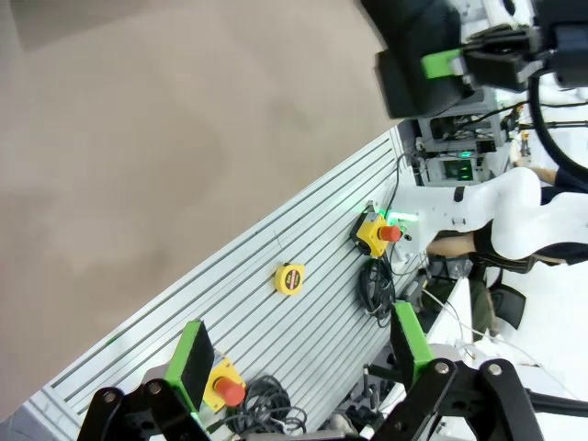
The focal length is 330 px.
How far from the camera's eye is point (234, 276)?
573mm

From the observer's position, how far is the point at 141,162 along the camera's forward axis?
31.6cm

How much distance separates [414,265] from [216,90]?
0.853 meters

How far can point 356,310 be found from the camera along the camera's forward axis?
827 mm

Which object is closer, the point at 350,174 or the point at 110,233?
the point at 110,233

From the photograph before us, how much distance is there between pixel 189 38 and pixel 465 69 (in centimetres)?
29.9

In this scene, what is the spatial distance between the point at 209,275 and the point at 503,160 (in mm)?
2703

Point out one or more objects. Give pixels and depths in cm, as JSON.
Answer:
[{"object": "red-and-yellow stop button", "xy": [378, 234], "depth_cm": 76.1}, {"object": "yellow tape measure", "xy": [289, 278], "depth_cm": 63.6}]

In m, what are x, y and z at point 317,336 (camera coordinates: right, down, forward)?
(0.052, 0.251, 0.730)

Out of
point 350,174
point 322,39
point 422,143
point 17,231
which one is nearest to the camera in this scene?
point 17,231

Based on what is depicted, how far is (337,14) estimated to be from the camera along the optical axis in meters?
0.513

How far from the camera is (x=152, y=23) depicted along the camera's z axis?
30.0cm

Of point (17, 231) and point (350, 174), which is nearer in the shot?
point (17, 231)

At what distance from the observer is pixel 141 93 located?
30.7 centimetres

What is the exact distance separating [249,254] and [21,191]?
405 millimetres

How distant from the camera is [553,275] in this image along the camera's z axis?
229.8 cm

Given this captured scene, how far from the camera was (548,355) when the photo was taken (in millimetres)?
1944

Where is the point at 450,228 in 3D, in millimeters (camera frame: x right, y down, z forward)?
(396, 6, 787)
